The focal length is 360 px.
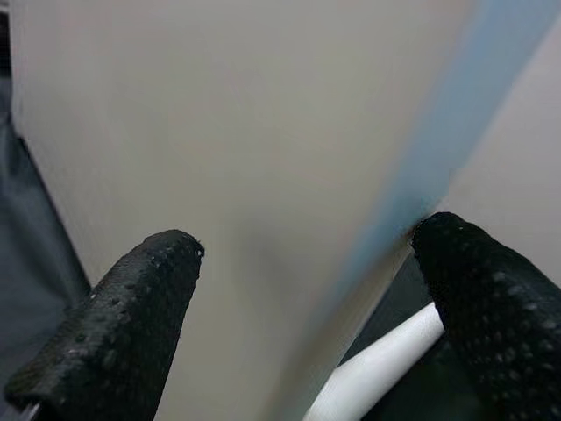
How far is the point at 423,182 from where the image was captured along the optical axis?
8.9 centimetres

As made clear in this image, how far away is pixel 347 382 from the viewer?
0.872 feet

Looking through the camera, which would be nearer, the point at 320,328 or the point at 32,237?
the point at 320,328

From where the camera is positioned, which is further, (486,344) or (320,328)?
(320,328)

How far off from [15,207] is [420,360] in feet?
1.365

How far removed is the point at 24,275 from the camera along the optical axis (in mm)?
284

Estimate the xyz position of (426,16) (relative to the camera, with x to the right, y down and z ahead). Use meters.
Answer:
(0.028, -0.038, 0.070)

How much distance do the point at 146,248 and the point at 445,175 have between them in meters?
0.079

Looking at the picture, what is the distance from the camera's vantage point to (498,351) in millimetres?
64

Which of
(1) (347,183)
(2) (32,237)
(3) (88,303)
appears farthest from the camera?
(2) (32,237)

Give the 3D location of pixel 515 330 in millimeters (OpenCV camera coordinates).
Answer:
(41, 21, 62)

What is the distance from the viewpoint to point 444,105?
3.01 inches

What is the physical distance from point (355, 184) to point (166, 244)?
0.156 feet

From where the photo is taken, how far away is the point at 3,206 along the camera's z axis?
337 millimetres

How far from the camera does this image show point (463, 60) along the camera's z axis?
0.236 feet

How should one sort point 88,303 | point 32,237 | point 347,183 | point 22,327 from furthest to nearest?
point 32,237 > point 22,327 > point 347,183 > point 88,303

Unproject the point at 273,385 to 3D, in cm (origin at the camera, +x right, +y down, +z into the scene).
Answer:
(-0.3, 5.6, 11.3)

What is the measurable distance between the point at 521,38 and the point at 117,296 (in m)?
0.107

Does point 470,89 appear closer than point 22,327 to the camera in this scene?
Yes

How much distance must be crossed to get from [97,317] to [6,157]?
17.51 inches

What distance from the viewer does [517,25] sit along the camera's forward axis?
0.081 m

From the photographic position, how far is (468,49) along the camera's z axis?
71 millimetres

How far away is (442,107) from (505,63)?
0.027 metres
